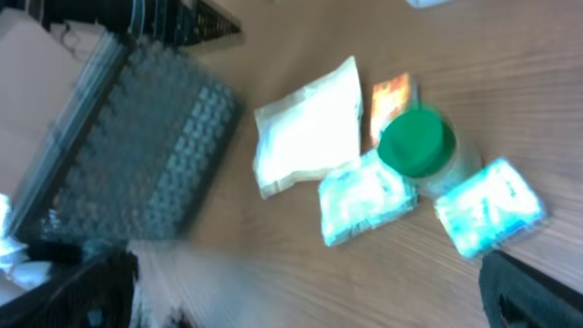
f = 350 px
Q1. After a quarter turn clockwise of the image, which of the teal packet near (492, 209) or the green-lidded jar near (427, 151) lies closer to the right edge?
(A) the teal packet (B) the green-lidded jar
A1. B

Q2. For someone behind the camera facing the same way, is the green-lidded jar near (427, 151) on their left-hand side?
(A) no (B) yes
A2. A

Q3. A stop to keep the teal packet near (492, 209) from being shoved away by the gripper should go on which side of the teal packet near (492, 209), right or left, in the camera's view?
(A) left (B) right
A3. B

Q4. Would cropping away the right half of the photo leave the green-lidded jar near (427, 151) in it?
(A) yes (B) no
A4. B

